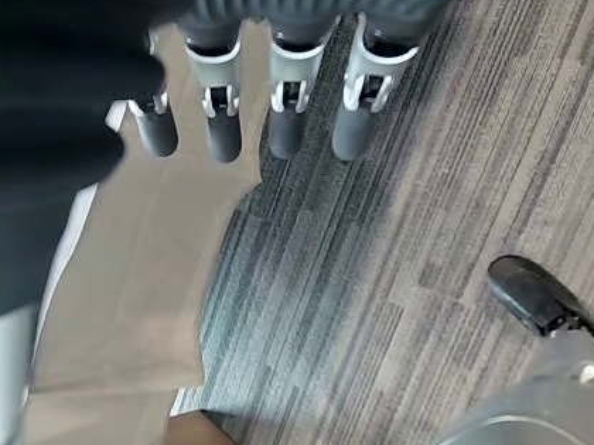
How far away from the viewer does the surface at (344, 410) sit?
About 742 millimeters

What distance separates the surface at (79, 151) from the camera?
About 69 millimeters

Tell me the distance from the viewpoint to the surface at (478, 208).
About 672 millimeters

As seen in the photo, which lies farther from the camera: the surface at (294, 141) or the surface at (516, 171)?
The surface at (516, 171)

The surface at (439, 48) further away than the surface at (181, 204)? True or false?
True

